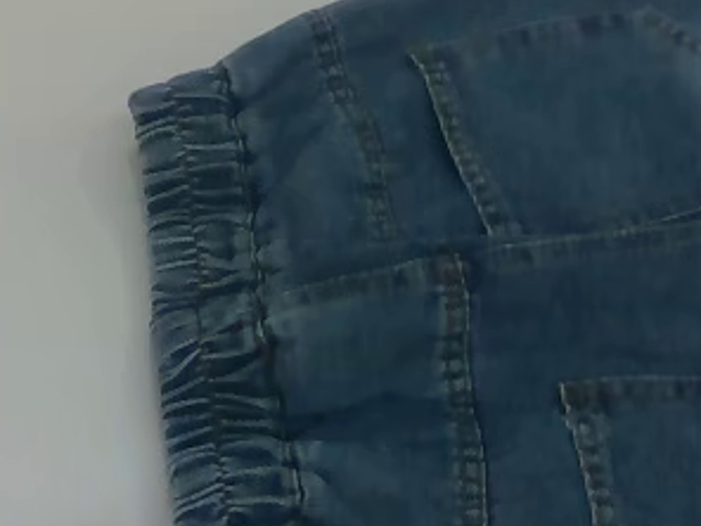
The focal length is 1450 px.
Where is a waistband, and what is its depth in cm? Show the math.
Position in the image: (233, 472)
Edges: (159, 365), (274, 349)
Size in the image = sqrt((274 - 159)**2 + (365 - 349)**2) = 116 px
Physical size ~ 4.1 cm
Depth = focal length * physical size / size in the image = 1450 * 4.1 / 116 = 51.2 cm
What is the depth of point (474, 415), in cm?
50.7
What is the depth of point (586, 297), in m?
0.525
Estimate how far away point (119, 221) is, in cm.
58.2
